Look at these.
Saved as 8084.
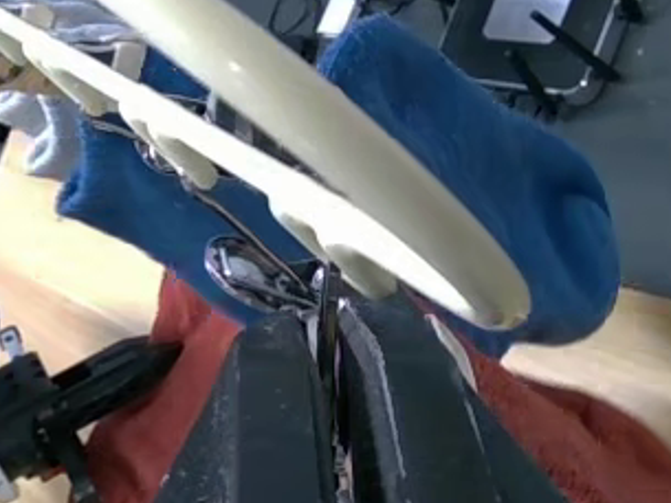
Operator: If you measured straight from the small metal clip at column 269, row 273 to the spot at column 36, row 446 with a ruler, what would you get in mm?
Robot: 338 millimetres
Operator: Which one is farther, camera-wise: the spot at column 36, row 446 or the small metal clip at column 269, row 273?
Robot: The spot at column 36, row 446
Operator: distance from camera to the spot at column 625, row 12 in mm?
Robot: 1071 millimetres
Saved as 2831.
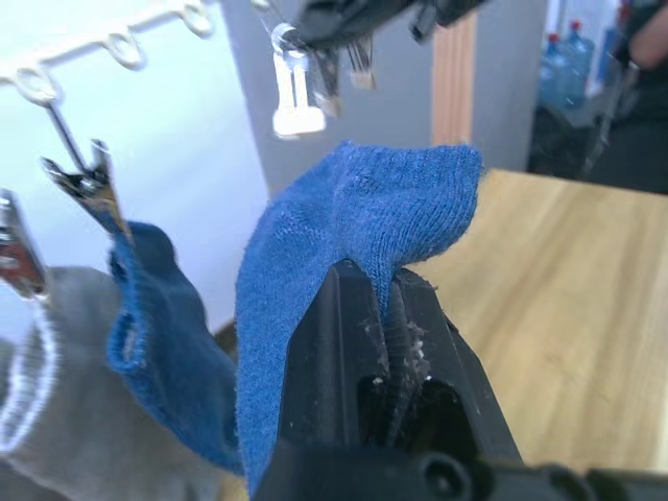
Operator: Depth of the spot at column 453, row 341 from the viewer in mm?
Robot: 69 millimetres
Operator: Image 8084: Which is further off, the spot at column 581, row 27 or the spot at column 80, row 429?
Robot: The spot at column 581, row 27
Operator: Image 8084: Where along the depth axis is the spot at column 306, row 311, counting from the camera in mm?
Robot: 99 millimetres
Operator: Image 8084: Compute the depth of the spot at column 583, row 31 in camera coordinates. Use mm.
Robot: 1068 millimetres
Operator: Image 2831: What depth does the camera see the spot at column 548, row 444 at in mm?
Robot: 278 millimetres
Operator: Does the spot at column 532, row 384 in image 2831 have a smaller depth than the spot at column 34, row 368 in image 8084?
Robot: Yes
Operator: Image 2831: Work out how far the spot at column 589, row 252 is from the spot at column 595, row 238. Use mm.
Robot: 24 millimetres
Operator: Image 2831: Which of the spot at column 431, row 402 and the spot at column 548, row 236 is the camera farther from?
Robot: The spot at column 548, row 236
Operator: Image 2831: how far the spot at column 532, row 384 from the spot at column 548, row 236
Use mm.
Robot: 195 millimetres
